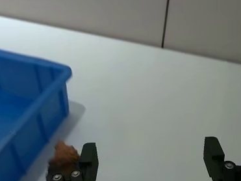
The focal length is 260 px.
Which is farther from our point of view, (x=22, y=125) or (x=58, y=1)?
(x=58, y=1)

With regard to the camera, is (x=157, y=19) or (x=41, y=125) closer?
(x=41, y=125)

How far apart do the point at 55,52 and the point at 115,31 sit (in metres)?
0.133

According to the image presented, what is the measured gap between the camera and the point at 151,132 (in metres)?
0.344

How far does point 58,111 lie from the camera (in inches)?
13.37

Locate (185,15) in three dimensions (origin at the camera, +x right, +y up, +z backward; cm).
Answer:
(12.2, 14.1, -46.8)

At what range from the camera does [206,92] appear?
0.411 metres

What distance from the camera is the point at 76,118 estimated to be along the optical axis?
0.364 metres

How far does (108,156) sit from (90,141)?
0.109 feet

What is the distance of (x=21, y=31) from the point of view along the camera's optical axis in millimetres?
559

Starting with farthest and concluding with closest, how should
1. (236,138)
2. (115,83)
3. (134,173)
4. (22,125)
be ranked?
(115,83), (236,138), (134,173), (22,125)

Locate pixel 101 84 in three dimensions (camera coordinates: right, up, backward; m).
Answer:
(-0.030, 0.009, -0.423)

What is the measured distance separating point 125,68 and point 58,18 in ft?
0.718

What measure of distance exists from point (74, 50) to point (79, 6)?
10.3 centimetres

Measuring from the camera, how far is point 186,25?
0.478 m

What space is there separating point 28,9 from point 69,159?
0.458 meters

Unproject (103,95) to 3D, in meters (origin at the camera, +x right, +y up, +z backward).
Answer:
(-0.025, -0.007, -0.403)

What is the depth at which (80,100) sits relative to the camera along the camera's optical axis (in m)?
0.393

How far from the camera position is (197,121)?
36.0cm

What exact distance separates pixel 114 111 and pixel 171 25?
0.730 feet

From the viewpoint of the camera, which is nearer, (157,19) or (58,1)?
(157,19)

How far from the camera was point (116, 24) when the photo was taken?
532mm

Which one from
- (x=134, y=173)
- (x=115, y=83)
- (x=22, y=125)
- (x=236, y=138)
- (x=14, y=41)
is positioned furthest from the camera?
(x=14, y=41)
